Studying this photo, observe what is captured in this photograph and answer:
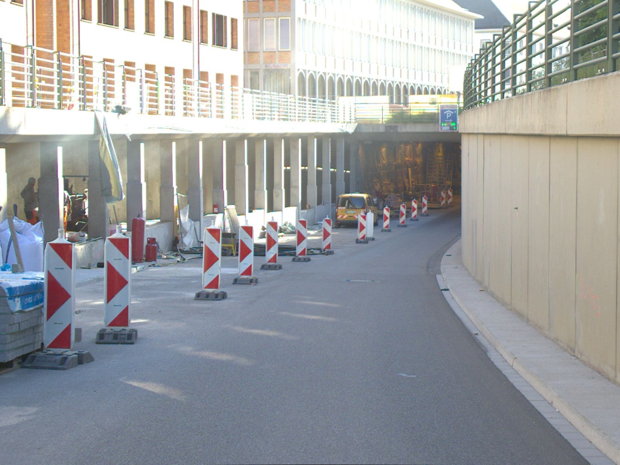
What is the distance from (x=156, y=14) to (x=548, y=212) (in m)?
60.1

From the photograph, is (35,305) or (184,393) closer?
(184,393)

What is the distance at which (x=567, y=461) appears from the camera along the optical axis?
8.18 meters

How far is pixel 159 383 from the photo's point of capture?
1167 centimetres

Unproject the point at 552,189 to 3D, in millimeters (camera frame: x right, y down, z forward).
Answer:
(2807, -492, 15360)

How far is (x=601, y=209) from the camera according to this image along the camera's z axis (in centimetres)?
1194

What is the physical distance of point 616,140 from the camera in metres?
10.8

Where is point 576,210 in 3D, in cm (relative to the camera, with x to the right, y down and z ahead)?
(269, -22, 1336)

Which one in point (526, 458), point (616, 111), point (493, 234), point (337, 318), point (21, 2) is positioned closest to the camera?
point (526, 458)

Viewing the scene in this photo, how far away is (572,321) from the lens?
13.6 metres

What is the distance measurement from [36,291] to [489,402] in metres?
4.54

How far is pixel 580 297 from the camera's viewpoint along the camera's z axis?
1302cm

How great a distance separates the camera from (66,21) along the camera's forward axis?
200ft

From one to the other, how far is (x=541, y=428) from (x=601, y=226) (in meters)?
3.07

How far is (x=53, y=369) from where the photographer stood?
40.7 ft

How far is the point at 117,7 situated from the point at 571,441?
205 feet

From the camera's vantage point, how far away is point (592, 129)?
1183 centimetres

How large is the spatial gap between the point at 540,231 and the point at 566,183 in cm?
254

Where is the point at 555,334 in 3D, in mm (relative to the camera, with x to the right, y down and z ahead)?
(2776, 1148, 15002)

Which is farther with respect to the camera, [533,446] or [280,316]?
[280,316]

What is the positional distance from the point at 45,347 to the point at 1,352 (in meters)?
1.00

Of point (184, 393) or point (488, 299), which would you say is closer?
point (184, 393)

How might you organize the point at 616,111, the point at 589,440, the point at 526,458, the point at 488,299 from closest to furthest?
the point at 526,458 → the point at 589,440 → the point at 616,111 → the point at 488,299
